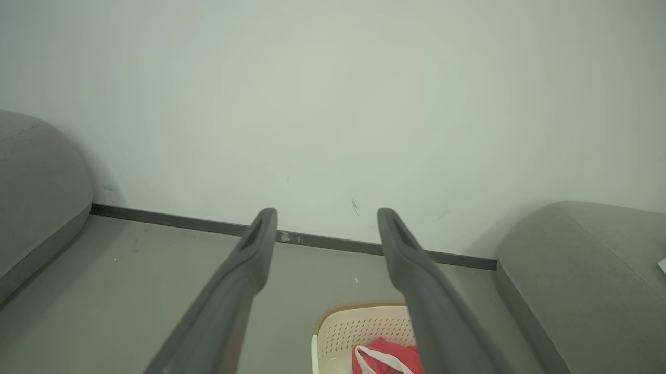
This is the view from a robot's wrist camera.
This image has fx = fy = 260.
How far does the camera sit from the spot at (496, 308) in centimeters?
69.6 centimeters
Say which is nearer to the lens: the spot at (136, 201) or the basket.
The basket
the depth at the spot at (210, 189) in centimeters?
70.6 centimeters
